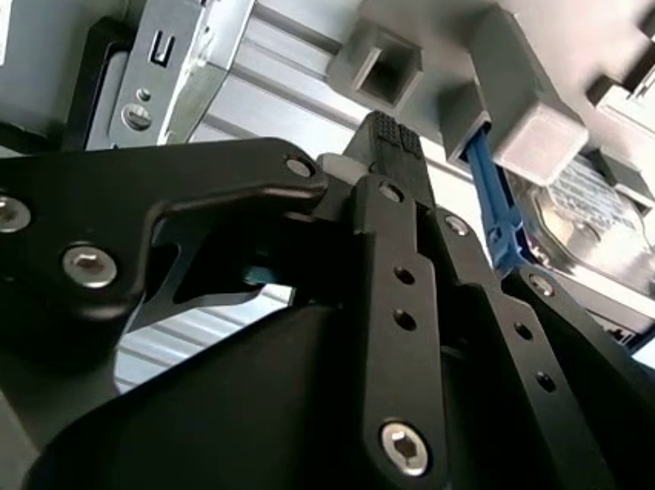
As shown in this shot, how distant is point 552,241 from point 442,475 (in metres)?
0.211

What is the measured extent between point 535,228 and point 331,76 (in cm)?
16.6

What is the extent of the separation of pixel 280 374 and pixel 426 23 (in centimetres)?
30.2

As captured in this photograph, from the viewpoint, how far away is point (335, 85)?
0.365m

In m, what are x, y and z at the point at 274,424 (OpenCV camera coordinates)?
(-0.006, 0.020, 0.070)

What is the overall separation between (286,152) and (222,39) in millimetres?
259

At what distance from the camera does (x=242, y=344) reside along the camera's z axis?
0.258 feet

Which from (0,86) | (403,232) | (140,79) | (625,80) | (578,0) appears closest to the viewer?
(403,232)

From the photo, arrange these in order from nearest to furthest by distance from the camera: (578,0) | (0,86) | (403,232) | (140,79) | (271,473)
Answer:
1. (271,473)
2. (403,232)
3. (140,79)
4. (0,86)
5. (578,0)

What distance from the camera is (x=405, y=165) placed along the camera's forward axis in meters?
0.145

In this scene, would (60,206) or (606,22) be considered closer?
(60,206)

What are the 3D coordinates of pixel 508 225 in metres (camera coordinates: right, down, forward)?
(0.080, -0.009, 0.265)

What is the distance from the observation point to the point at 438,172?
1.323 feet

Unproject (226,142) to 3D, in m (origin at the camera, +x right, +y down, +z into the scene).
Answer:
(-0.018, -0.019, 0.110)

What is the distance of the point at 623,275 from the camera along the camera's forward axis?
0.863 feet

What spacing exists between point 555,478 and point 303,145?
1.121 feet

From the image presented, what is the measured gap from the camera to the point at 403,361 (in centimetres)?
7.7

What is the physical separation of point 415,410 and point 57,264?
44 millimetres

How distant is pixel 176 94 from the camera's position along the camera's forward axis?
0.199m

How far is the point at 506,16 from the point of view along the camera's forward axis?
0.311 metres

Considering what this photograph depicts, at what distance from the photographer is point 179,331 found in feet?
1.647

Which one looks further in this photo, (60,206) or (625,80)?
(625,80)

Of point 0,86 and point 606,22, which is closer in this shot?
point 0,86
